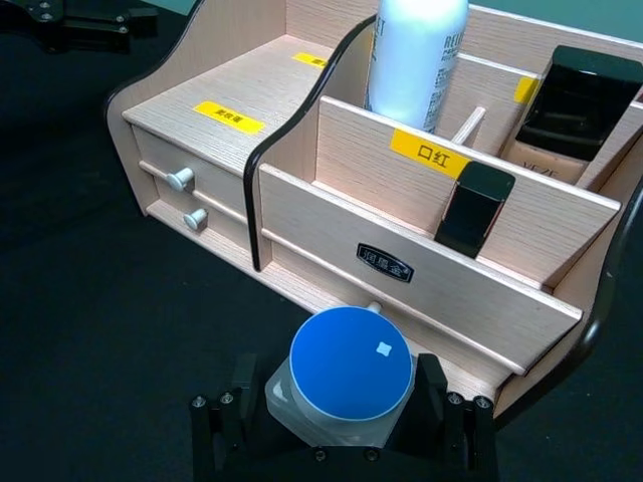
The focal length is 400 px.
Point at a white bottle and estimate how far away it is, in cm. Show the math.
Position in the image: (417, 55)
Endpoints: (372, 55), (453, 67)
Size in the image = √((453 - 372)² + (67 - 55)²) = 82 px
Physical size ≈ 4.1 cm
Distance from the camera = focal length × physical size / size in the image = 400 × 4.1 / 82 = 20.0 cm
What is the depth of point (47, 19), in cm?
24.2
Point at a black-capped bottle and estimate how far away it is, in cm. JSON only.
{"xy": [578, 100], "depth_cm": 17.7}
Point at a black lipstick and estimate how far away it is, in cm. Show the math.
Position in the image: (472, 210)
Endpoints: (452, 248), (492, 168)
Size in the image = √((492 - 452)² + (248 - 168)²) = 89 px
Physical size ≈ 3.8 cm
Distance from the camera = focal length × physical size / size in the image = 400 × 3.8 / 89 = 17.1 cm
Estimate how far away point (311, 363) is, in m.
0.170
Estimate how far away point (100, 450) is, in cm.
19.2
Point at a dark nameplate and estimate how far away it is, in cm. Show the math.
Position in the image: (384, 263)
Endpoints: (357, 249), (411, 276)
Size in the image = √((411 - 357)² + (276 - 249)²) = 60 px
Physical size ≈ 2.9 cm
Distance from the camera = focal length × physical size / size in the image = 400 × 2.9 / 60 = 19.3 cm
